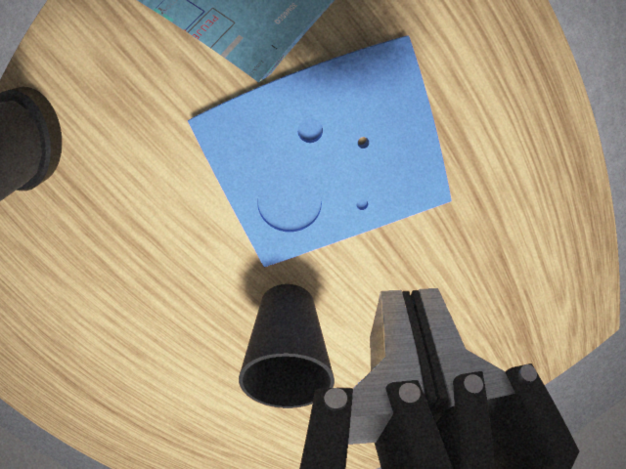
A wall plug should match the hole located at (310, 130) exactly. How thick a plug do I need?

17 millimetres.

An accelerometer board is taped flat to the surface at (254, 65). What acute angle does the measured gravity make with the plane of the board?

58°.

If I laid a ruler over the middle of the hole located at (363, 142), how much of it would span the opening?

9 millimetres.

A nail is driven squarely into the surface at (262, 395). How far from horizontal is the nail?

8°.

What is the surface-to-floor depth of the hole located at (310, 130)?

8 millimetres.

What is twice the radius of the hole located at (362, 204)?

9 millimetres.

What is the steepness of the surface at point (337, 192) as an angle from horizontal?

0°.

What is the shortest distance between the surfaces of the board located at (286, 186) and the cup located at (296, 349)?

27 millimetres.

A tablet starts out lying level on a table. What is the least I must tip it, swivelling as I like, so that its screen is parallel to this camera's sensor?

30°.

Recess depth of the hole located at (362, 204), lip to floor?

5 millimetres.

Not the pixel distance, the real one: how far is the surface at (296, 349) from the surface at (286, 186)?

116 millimetres.

